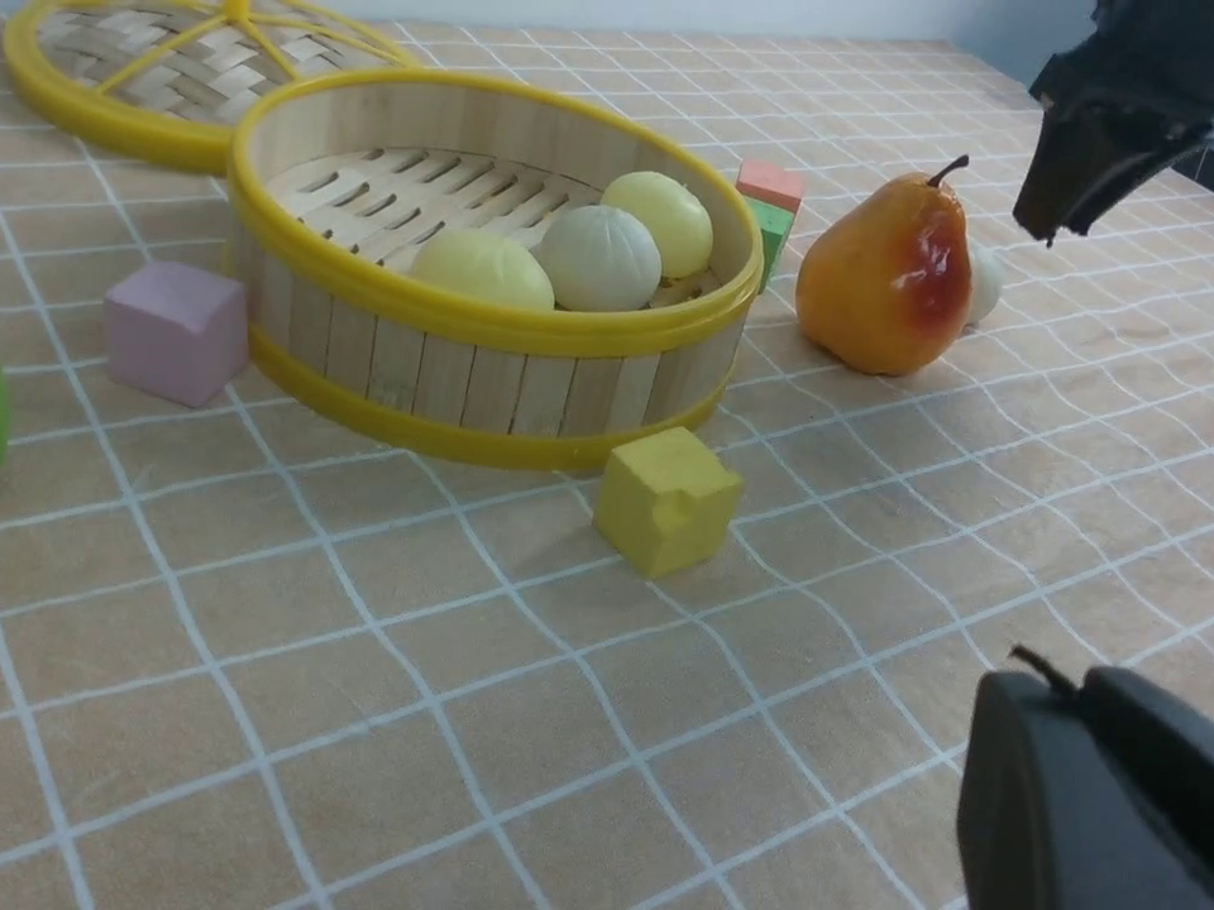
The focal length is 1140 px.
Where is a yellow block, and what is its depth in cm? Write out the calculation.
Position in the image: (670, 494)
Edges: (618, 550), (710, 451)
Size in pixels = √((710 − 618)² + (550 − 451)²) = 135 px
Real size ≈ 4.8 cm
Depth = focal length × real size / size in pixels = 1140 × 4.8 / 135 = 40.5 cm
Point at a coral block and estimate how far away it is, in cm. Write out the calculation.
Position in the image: (766, 185)
Edges: (738, 172), (802, 196)
Size in pixels = √((802 − 738)² + (196 − 172)²) = 68 px
Real size ≈ 3.8 cm
Depth = focal length × real size / size in pixels = 1140 × 3.8 / 68 = 63.7 cm
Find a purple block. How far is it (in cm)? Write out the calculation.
Position in the image: (176, 307)
Edges: (104, 309), (247, 354)
Size in pixels = √((247 − 104)² + (354 − 309)²) = 150 px
Real size ≈ 5.1 cm
Depth = focal length × real size / size in pixels = 1140 × 5.1 / 150 = 38.8 cm
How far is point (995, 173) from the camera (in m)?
0.887
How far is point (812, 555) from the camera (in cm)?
43.4
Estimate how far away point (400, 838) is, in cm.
29.3
